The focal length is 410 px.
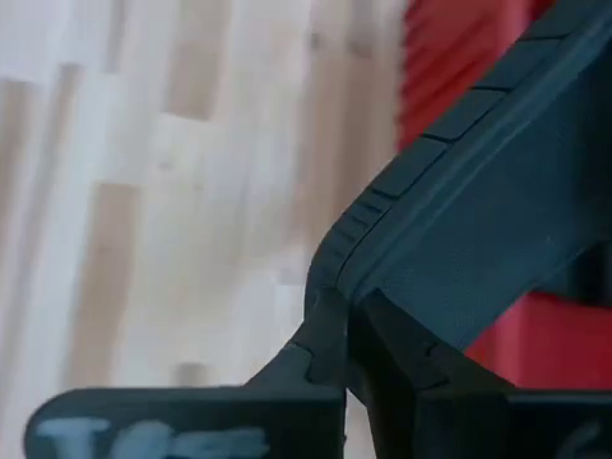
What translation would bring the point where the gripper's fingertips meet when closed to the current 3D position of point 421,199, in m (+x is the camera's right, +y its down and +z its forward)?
(0.018, -0.027, -0.002)

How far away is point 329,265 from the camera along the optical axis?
0.109 meters

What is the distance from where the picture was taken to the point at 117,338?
1.172ft

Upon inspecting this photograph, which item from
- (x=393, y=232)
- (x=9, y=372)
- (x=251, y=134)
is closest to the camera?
(x=393, y=232)

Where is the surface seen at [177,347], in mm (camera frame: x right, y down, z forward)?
(-115, 106, 372)

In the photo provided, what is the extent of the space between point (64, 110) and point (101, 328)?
194 millimetres

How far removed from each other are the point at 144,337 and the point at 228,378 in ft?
0.277

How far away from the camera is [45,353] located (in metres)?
0.339

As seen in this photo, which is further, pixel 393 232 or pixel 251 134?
pixel 251 134

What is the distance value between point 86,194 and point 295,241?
0.637 ft

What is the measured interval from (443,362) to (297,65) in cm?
42.4

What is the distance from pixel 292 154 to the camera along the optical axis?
16.83 inches

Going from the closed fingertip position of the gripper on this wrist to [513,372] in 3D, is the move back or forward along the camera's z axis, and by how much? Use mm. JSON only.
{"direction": "forward", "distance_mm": 147}

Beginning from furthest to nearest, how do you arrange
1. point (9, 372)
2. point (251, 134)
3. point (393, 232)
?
point (251, 134), point (9, 372), point (393, 232)

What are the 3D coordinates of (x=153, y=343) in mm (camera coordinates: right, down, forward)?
(-135, 101, 366)

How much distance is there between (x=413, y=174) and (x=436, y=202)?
0.010 meters

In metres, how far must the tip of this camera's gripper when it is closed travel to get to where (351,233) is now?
0.018

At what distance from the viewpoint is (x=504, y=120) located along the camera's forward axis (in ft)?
0.359

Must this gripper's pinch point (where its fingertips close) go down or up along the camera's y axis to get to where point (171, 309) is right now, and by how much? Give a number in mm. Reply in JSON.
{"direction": "down", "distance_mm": 53}

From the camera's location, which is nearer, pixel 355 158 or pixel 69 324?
pixel 69 324

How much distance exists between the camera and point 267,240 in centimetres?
40.9

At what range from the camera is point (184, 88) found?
40.0cm

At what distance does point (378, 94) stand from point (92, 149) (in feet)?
0.986

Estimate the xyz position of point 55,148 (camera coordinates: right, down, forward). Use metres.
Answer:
(-0.217, -0.070, 0.359)

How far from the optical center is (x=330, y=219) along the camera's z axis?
0.433 meters

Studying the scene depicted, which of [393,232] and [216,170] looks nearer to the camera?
[393,232]

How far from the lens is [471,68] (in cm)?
33.5
